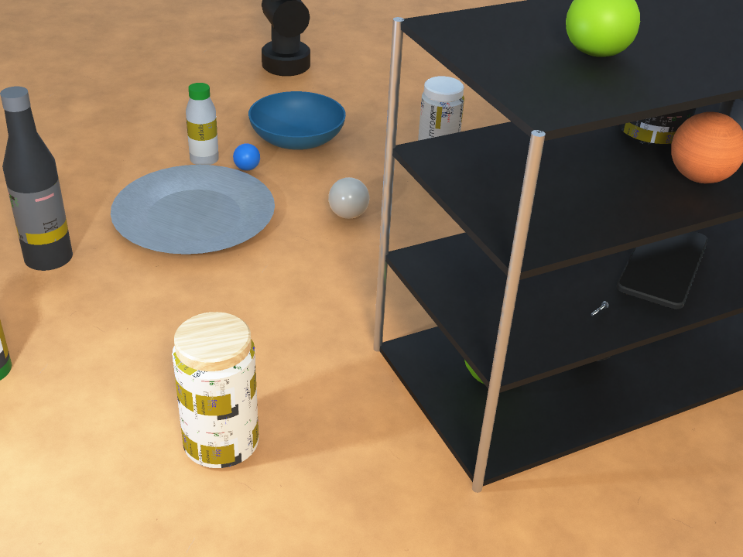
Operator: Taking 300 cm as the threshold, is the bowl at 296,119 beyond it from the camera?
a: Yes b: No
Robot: b
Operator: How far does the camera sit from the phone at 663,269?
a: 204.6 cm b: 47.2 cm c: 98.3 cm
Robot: c
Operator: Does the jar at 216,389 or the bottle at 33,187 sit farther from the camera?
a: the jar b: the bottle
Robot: b
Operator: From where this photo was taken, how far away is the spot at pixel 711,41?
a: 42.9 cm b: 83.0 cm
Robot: b
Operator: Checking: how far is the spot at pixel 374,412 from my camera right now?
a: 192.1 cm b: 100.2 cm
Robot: b
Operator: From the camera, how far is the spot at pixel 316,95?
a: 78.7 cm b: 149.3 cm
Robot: b
